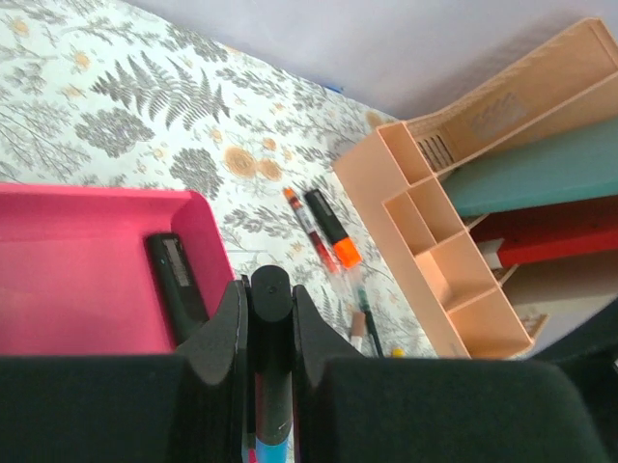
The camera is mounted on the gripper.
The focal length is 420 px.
Q: The dark marker seen at (177, 281) is how far from the camera? Report lengths in centimetres.
A: 25.3 cm
Q: Can you tell how far the point at (500, 251) is from the camera? Report lengths in centimetres.
A: 54.6 cm
Q: Which of these two is further from the camera: the pink tray seen at (63, 281), the point at (292, 67)?
A: the point at (292, 67)
Q: In this picture, how far from the camera is the point at (606, 242)? Report lengths in centimetres.
A: 46.6 cm
Q: Length of the straight line joining the point at (606, 242) and the dark marker seen at (177, 281)? Report lengths in centimetres.
A: 45.5 cm
Q: Under 84 cm from the camera, the point at (83, 133)?
A: yes
